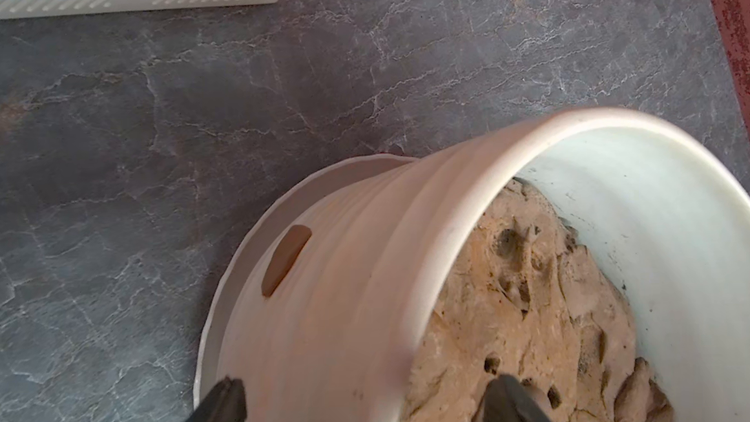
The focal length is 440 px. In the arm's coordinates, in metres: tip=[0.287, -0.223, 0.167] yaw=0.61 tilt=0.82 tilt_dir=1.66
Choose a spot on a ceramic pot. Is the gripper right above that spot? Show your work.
Ceramic pot: pixel (303, 284)
Spot straight below the gripper: (366, 397)
Offset right in the picture ~ 0.000 m
Offset up in the picture ~ 0.019 m
Picture right, in the arm's axes = (cos(yaw), sin(yaw)) = (cos(0.61), sin(0.61)) = (0.820, 0.573)
Picture up, in the arm's axes = (-sin(yaw), cos(yaw)) = (-0.573, 0.820)
Move = offset right * picture right + offset up * picture up = 0.000 * (0.820, 0.573) + 0.019 * (-0.573, 0.820) = (-0.011, 0.016) m
New position = tip + move = (0.287, -0.223) + (-0.011, 0.016) = (0.276, -0.207) m
Distance to move = sqrt((-0.011)**2 + 0.016**2) = 0.019 m
Lined up (within 0.02 m)? 0.019 < 0.02, so yes
